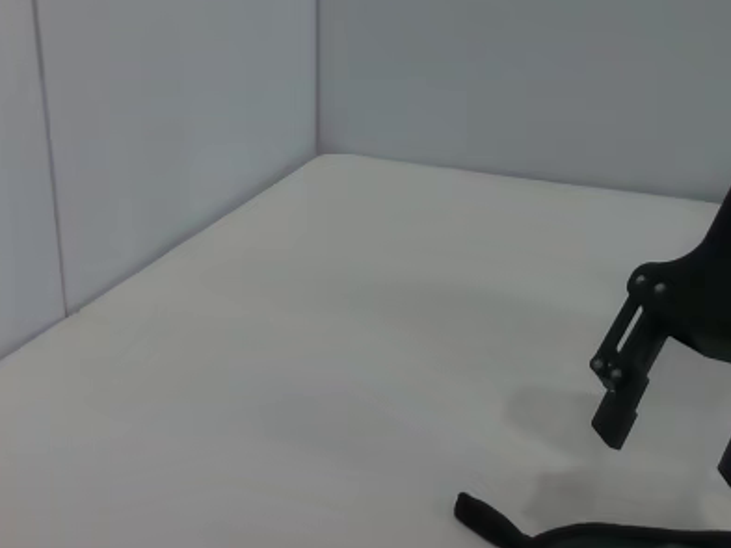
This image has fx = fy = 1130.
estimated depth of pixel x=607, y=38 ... 94 cm
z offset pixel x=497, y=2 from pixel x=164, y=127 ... 15 cm
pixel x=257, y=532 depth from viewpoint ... 53 cm
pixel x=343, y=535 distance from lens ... 52 cm
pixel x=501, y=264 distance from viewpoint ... 83 cm
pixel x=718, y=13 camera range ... 90 cm
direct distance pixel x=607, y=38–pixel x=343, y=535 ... 56 cm
